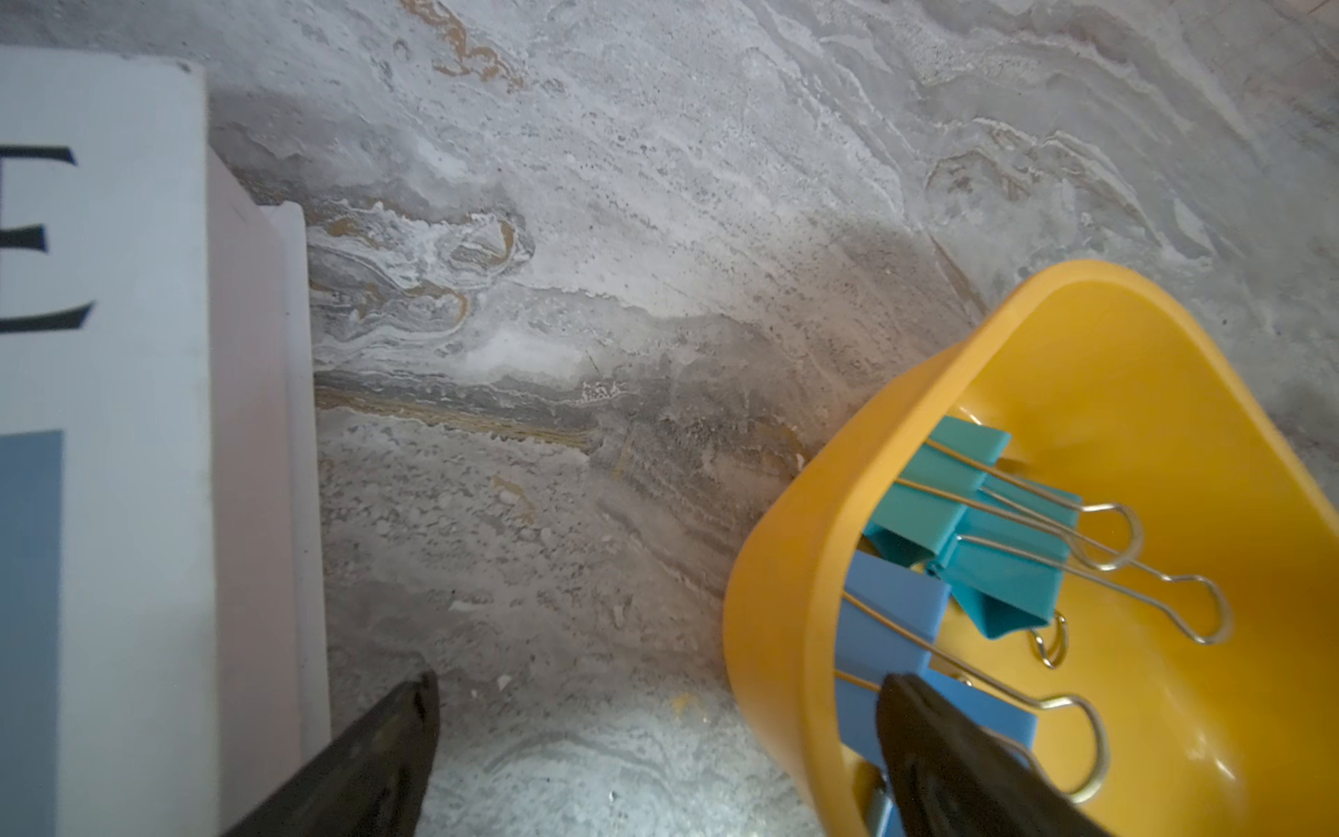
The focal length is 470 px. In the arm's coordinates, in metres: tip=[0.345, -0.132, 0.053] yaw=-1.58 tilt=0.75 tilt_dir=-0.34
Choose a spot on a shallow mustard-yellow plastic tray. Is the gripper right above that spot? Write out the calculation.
Shallow mustard-yellow plastic tray: pixel (1090, 367)
Going straight down, the gripper lands at: (621, 647)
Error right in the picture ≈ 0.125 m
Error up in the picture ≈ 0.072 m
Picture right, in the arm's axes = (cos(yaw), sin(yaw)) = (cos(-1.58), sin(-1.58)) = (-0.009, -1.000)
Picture up, in the arm's axes = (-sin(yaw), cos(yaw)) = (1.000, -0.009)
Move = error right * picture right + error up * picture up = 0.125 * (-0.009, -1.000) + 0.072 * (1.000, -0.009) = (0.071, -0.126) m
Target = tip + move = (0.345, -0.132) + (0.071, -0.126) = (0.416, -0.258) m
Distance to move = sqrt(0.071^2 + (-0.126)^2) = 0.145 m
Lined up (within 0.02 m)? 0.145 >= 0.02, so no
